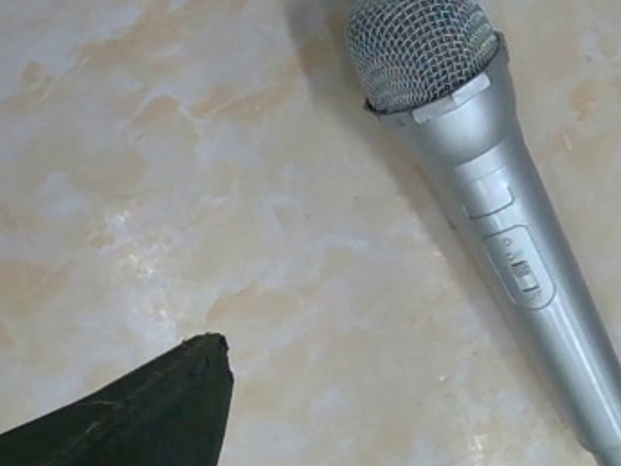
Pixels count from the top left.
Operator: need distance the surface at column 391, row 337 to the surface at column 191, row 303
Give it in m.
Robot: Looks like 0.078 m.
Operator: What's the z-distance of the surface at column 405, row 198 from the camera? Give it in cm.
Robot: 28.6 cm from the camera.
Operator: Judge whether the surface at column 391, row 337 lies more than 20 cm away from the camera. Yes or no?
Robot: Yes
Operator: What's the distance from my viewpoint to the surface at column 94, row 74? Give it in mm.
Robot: It's about 248 mm away.
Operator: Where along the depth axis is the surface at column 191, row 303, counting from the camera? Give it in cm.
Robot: Close to 27.6 cm.
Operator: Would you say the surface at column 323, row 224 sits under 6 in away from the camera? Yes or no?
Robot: No
